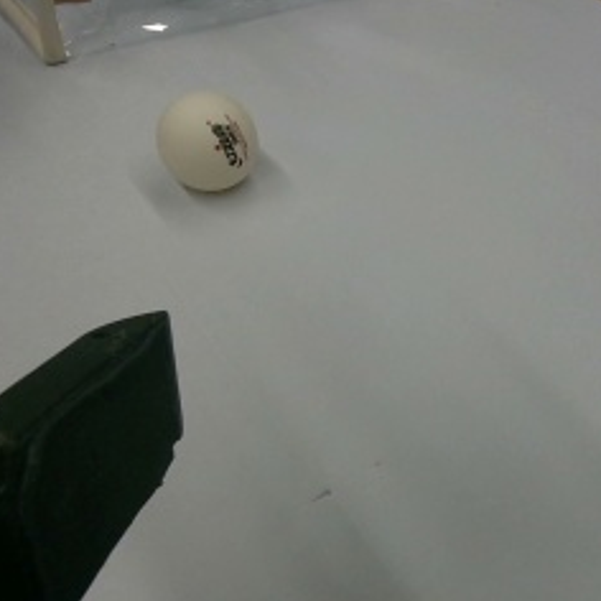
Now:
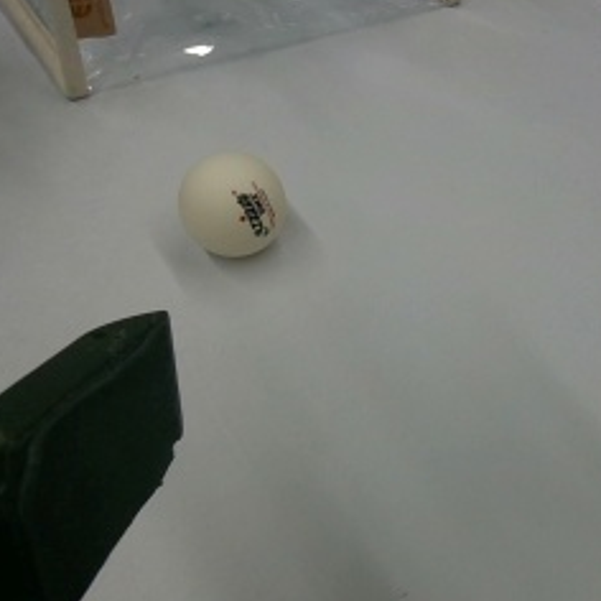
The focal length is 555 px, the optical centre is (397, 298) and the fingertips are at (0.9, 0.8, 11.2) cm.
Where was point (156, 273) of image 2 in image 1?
[137, 209]
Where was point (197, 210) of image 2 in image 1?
[174, 145]
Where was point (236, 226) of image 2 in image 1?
[211, 156]
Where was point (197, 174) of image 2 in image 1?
[173, 110]
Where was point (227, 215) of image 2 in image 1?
[203, 146]
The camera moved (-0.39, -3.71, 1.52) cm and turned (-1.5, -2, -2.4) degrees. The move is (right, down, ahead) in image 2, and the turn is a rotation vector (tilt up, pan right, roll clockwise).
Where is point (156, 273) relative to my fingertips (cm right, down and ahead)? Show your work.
Same point in image 1: (137, 209)
Lens distortion: small
Corrected for the turn = (137, 209) rotated by (1.5, 2, 2.4) degrees = (163, 185)
Disparity in y = 185 - 273 = -88 px
Pixels from centre = 185 - 298 = -113 px
Depth = (focal length * move down - pixels from centre * move ahead) / disparity = (555 * (-3.71) - (-113) * 1.52) / (-88) = (-2059.05 - (-171.76)) / (-88) = -1887.29 / (-88) = 21.4 cm
Right of the camera = (x - centre x) * depth / focal length = (156 - 397) * 21.4 / 555 = -9.3 cm
Down from the camera = (y - centre y) * depth / focal length = (273 - 298) * 21.4 / 555 = -1.0 cm
Offset = (right, down, depth) - fingertips = (-9.3, -1.0, 21.4) - (0.9, 0.8, 11.2) = (-10.2, -1.8, 10.2) cm
Between the fingers? no
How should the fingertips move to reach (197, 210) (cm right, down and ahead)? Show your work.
Same point in image 1: (174, 145)
Lens distortion: small
Corrected for the turn = (174, 145) rotated by (1.5, 2, 2.4) degrees = (201, 123)
Disparity in y = 123 - 210 = -87 px
Pixels from centre = 123 - 298 = -175 px
Depth = (focal length * move down - pixels from centre * move ahead) / disparity = (555 * (-3.71) - (-175) * 1.52) / (-87) = (-2059.05 - (-266)) / (-87) = -1793.05 / (-87) = 20.6 cm
Right of the camera = (x - centre x) * depth / focal length = (197 - 397) * 20.6 / 555 = -7.4 cm
Down from the camera = (y - centre y) * depth / focal length = (210 - 298) * 20.6 / 555 = -3.3 cm
Offset = (right, down, depth) - fingertips = (-7.4, -3.3, 20.6) - (0.9, 0.8, 11.2) = (-8.3, -4.1, 9.4) cm
Between the fingers? no
